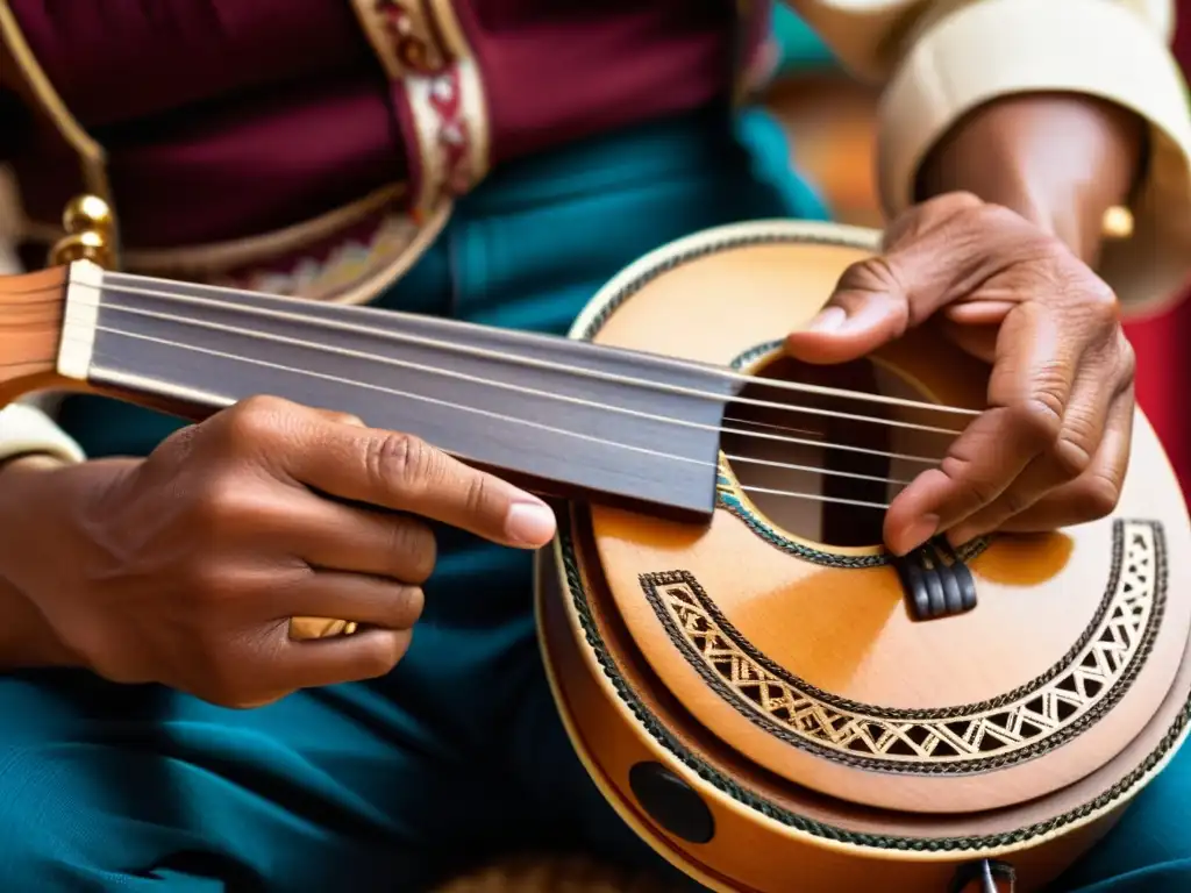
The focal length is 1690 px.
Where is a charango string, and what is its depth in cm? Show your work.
Location: (537, 363)
Opposite edges: (102, 286), (978, 411)
Apparent size = √((978 − 102)² + (411 − 286)²) = 885 px
True size ≈ 28.0 cm
Depth = focal length × true size ÷ apparent size = 1690 × 28.0 ÷ 885 = 53.5 cm
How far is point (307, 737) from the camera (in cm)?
58.3
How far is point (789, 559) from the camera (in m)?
0.532
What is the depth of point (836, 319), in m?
0.547
